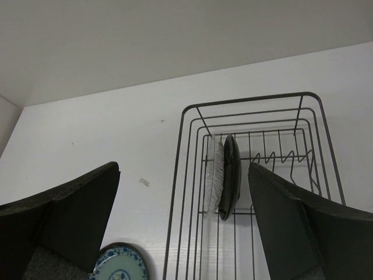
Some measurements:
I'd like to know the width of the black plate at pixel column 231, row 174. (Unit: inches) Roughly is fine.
1 inch.
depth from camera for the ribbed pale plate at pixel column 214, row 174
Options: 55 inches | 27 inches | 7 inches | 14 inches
14 inches
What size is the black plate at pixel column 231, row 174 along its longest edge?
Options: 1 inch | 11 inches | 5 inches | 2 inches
5 inches
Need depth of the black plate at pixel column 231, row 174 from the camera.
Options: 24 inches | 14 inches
14 inches
